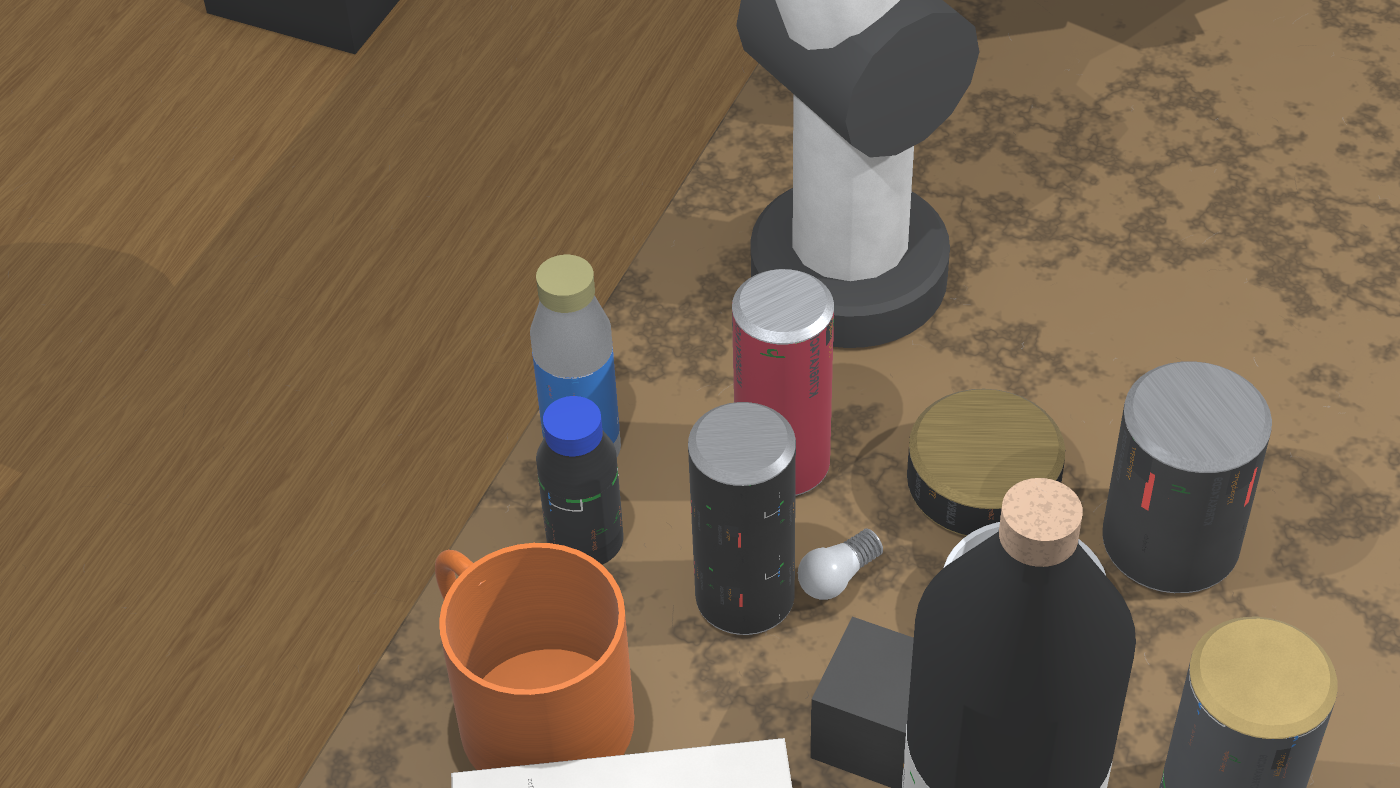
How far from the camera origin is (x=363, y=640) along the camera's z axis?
1.935 meters

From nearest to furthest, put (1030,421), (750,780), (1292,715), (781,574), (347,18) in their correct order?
1. (1292,715)
2. (750,780)
3. (781,574)
4. (1030,421)
5. (347,18)

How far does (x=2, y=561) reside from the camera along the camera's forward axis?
2003 mm

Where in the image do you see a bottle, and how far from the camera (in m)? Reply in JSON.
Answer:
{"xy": [573, 341], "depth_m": 1.172}

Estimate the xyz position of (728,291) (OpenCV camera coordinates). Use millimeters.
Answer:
(17, -62, 1342)

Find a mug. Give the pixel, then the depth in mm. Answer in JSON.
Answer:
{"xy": [535, 644], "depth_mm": 1164}

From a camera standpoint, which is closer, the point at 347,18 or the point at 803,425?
the point at 803,425

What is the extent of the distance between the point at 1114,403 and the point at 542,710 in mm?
408

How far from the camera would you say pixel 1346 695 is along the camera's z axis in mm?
1141

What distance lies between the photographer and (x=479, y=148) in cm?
234.8

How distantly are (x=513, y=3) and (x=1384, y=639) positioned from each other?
1.565 metres

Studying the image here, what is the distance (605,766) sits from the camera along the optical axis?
1.082 metres

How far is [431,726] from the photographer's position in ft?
3.751

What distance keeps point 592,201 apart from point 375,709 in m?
1.196

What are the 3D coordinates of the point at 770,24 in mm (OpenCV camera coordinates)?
(38, -198, 1189)

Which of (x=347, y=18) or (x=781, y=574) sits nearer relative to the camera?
(x=781, y=574)

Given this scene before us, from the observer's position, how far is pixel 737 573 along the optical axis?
1130mm

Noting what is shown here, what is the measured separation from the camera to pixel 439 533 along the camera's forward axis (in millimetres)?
2010

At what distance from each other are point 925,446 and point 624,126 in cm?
121.1
